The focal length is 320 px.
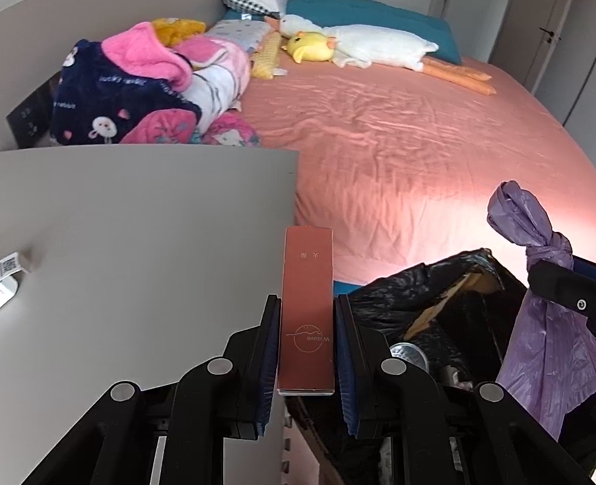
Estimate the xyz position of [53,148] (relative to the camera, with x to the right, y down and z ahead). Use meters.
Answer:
(-0.336, -0.125, 0.324)

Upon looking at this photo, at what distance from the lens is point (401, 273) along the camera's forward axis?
0.359 metres

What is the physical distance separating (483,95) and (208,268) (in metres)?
1.538

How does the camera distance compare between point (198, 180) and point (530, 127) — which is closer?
point (198, 180)

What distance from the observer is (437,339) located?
0.513m

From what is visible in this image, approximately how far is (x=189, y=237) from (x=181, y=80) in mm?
360

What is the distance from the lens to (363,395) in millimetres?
71

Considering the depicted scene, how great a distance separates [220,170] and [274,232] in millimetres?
96

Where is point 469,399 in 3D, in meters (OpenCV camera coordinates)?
(0.044, 0.041, 0.066)

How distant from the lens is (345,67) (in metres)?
1.186

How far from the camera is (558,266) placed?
118 millimetres

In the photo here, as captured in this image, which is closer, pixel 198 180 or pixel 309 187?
pixel 198 180

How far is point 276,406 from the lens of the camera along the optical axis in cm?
18.4

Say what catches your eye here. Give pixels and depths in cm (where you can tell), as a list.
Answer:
- black trash bag (436,315)
- flat copper box (308,310): 11.0 cm
- table (128,227): 25.8 cm

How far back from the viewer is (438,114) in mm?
1022

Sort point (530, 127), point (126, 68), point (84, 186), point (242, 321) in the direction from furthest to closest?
point (530, 127), point (126, 68), point (84, 186), point (242, 321)

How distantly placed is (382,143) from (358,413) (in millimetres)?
889

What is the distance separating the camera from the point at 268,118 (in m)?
0.863
